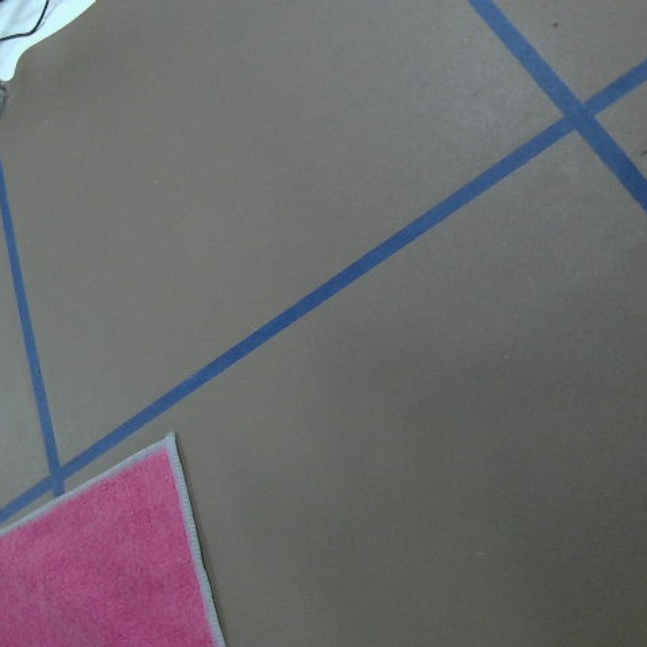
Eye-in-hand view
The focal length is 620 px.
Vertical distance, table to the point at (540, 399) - 0.000 m
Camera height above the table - 0.297 m
